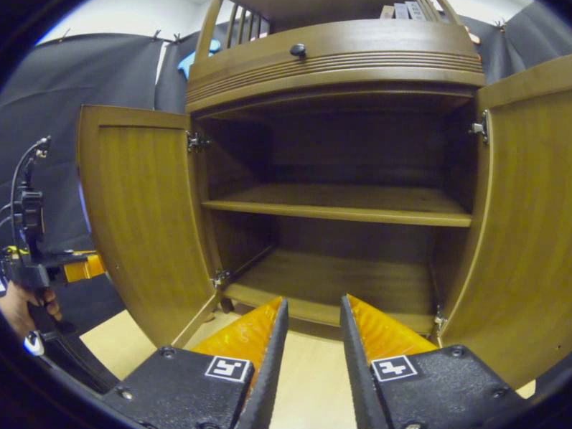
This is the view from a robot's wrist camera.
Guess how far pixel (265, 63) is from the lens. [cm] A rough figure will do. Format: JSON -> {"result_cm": 31}
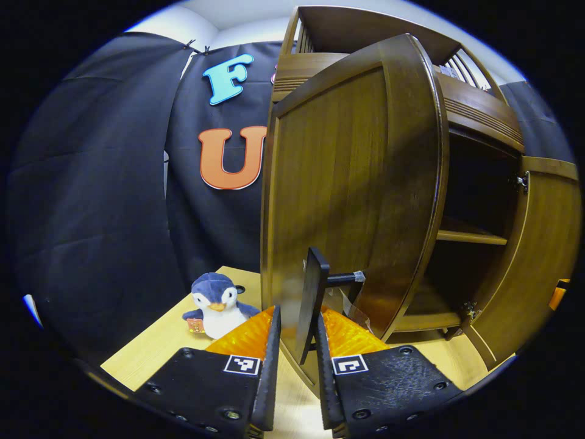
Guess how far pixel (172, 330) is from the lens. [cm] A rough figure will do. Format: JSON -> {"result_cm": 37}
